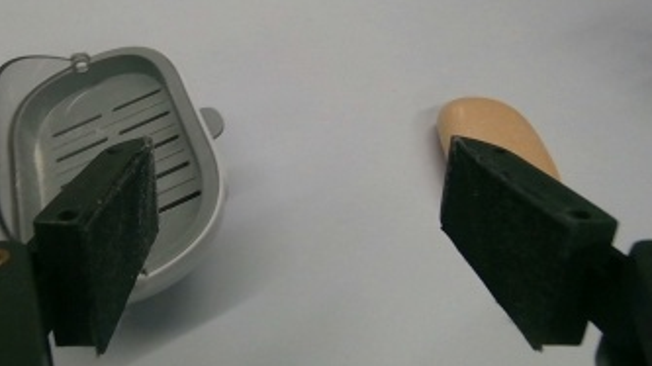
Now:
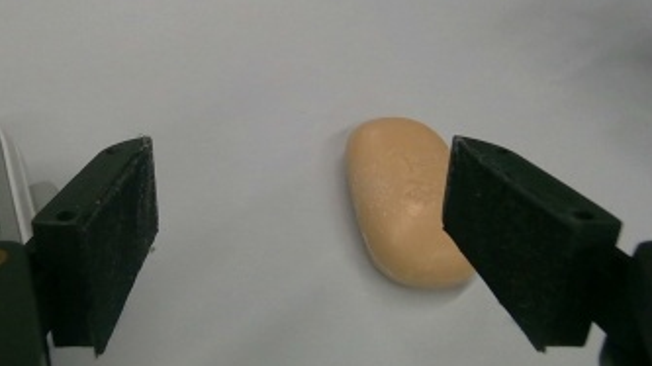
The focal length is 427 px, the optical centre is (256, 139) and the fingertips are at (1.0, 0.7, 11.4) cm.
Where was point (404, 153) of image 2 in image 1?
[493, 128]
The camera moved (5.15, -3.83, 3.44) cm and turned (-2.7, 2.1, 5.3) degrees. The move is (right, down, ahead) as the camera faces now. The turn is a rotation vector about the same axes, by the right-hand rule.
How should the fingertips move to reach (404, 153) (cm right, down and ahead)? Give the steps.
Same point in image 1: (493, 128)
Lens distortion: small
With the camera's turn undone = (493, 128) rotated by (2.7, -2.1, -5.3) degrees = (471, 87)
Shift in x = 471 - 404 = 67 px
Pixels from centre = 471 - 256 = 215 px
Depth = (focal length * move right - pixels from centre * move ahead) / shift = (427 * 5.15 - 215 * 3.44) / 67 = (2199.05 - 739.6) / 67 = 1459.45 / 67 = 21.8 cm
Right of the camera = (x - centre x) * depth / focal length = (404 - 256) * 21.8 / 427 = 7.6 cm
Down from the camera = (y - centre y) * depth / focal length = (153 - 139) * 21.8 / 427 = 0.7 cm
Offset = (right, down, depth) - fingertips = (7.6, 0.7, 21.8) - (1.0, 0.7, 11.4) = (6.6, 0.0, 10.4) cm
If I closed now, would that point be between the fingertips? no
